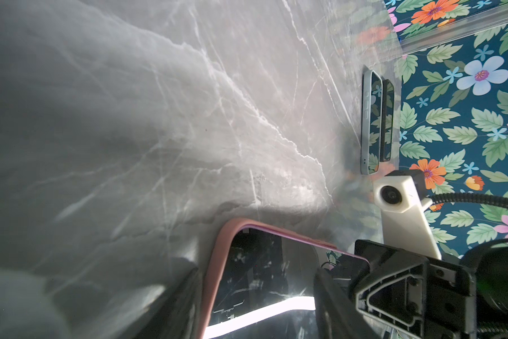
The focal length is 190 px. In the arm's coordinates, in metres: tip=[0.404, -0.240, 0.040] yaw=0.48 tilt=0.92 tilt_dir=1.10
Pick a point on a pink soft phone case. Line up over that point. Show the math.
Pink soft phone case: at (238, 224)
Where the gripper would land: (224, 263)
Gap right in the picture: about 0.003 m
Gap up in the picture: about 0.022 m
Picture right, in the arm's axes = (cos(yaw), sin(yaw)) = (cos(0.48), sin(0.48)) = (0.887, 0.462)
Picture up, in the arm's axes = (-sin(yaw), cos(yaw)) = (-0.462, 0.887)
Move = gap right * picture right + gap up * picture up = 0.003 * (0.887, 0.462) + 0.022 * (-0.462, 0.887) = (-0.008, 0.021) m
New position = tip + move = (0.404, -0.240) + (-0.008, 0.021) = (0.396, -0.219) m
Distance to move = sqrt((-0.008)^2 + 0.021^2) = 0.022 m
Lined up to begin with (within 0.02 m)? 0.022 >= 0.02, so no
